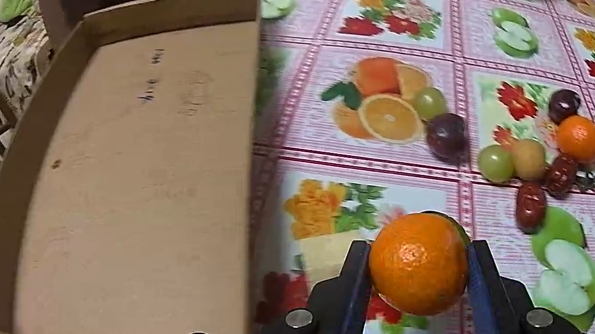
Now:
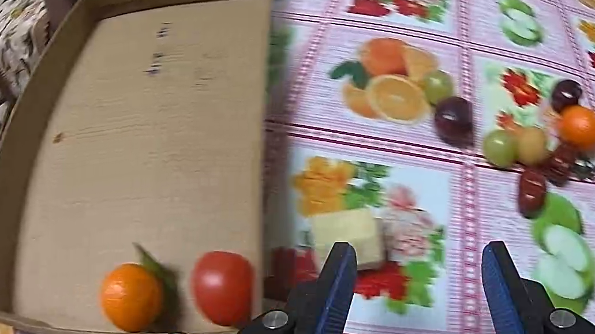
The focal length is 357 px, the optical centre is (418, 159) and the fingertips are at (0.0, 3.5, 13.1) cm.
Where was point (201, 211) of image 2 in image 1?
[193, 238]
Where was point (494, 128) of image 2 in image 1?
[490, 144]
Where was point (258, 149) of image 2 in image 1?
[248, 174]
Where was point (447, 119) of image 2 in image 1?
[441, 136]
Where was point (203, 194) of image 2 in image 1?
[195, 220]
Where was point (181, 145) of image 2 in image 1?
[174, 171]
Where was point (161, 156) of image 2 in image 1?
[154, 182]
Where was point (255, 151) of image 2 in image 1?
[246, 176]
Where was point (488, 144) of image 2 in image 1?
[484, 160]
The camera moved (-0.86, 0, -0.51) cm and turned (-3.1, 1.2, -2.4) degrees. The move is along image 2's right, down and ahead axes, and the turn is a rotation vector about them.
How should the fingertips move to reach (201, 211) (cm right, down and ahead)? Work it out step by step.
Match in image 1: (193, 238)
Lens distortion: too large to triangulate
Estimated depth ≈ 17.0 cm
Right of the camera ≈ -12.0 cm
Down from the camera ≈ 2.9 cm
Offset = (right, down, depth) − fingertips = (-12.0, 2.9, 17.0) − (0.0, 3.5, 13.1) = (-12.0, -0.6, 3.9) cm
Between the fingers? no
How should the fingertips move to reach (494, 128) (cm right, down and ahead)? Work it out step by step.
Match in image 1: (490, 144)
Lens distortion: small
Corrected for the turn = (490, 144) rotated by (3.1, -1.2, 2.4) degrees = (483, 128)
Parallax in x = 483 − 494 = -11 px
Pixels from centre = 483 − 418 = 65 px
Depth = (focal length × move right − pixels from centre × move ahead) / parallax = (357 × (-0.86) − 65 × (-0.51)) / (-11) = (-307.02 − (-33.15)) / (-11) = -273.87 / (-11) = 24.9 cm
Right of the camera = (x − centre x) × depth / focal length = (494 − 418) × 24.9 / 357 = 5.3 cm
Down from the camera = (y − centre y) × depth / focal length = (128 − 159) × 24.9 / 357 = -2.2 cm
Offset = (right, down, depth) − fingertips = (5.3, -2.2, 24.9) − (0.0, 3.5, 13.1) = (5.3, -5.7, 11.8) cm
Between the fingers? no
